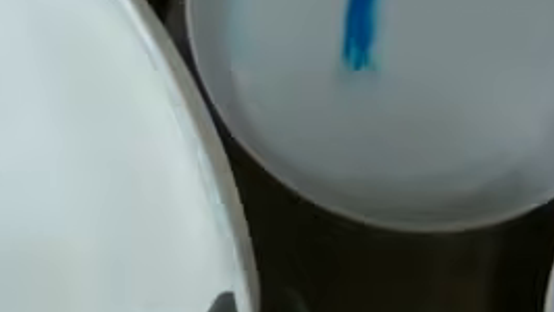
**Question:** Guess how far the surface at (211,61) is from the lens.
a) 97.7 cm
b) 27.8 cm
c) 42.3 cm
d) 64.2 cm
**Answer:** b) 27.8 cm

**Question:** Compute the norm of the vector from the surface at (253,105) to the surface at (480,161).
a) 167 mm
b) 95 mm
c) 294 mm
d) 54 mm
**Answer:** b) 95 mm

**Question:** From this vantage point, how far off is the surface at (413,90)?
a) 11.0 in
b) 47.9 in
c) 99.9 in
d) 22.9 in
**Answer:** a) 11.0 in

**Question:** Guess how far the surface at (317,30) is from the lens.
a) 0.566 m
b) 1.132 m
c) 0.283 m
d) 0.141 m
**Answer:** c) 0.283 m

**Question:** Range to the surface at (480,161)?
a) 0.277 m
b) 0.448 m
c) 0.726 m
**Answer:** a) 0.277 m

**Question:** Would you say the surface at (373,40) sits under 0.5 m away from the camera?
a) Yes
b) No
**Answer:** a) Yes

